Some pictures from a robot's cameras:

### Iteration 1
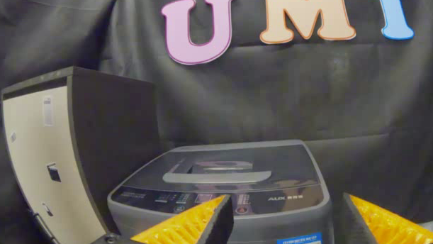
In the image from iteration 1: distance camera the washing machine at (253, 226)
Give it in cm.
26.9 cm
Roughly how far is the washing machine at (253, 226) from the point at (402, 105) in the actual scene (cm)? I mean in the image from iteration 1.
68.7 cm

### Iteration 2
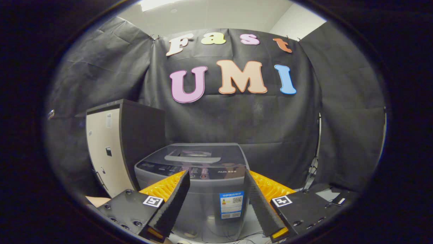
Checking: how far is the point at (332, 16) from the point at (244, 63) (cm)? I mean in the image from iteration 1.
35.1 cm

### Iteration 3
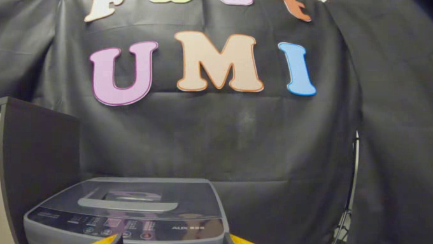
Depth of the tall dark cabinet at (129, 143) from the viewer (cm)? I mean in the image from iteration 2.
29.7 cm
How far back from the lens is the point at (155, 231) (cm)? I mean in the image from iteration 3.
24.8 cm

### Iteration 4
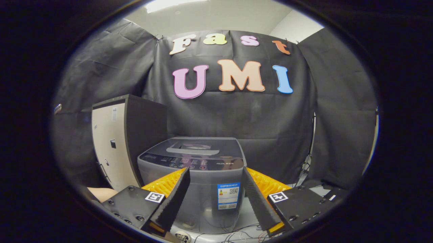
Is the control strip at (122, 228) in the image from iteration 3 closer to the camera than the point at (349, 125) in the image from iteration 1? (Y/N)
Y
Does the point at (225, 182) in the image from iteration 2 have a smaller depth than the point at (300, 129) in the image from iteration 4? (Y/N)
Y
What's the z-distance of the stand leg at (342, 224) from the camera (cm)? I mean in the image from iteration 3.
74.5 cm
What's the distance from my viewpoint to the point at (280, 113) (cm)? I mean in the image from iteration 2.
68.7 cm
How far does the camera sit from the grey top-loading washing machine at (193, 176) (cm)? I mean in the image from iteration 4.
25.2 cm
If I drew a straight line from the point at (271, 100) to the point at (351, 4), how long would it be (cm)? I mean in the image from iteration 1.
50.3 cm
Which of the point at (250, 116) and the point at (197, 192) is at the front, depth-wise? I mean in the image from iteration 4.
the point at (197, 192)
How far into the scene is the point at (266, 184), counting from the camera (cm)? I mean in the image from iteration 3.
72.1 cm
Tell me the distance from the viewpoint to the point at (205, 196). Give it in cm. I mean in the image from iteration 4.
25.3 cm
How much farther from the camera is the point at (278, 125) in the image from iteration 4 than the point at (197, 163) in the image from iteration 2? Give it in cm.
36.9 cm
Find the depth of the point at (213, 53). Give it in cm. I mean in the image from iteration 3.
79.2 cm
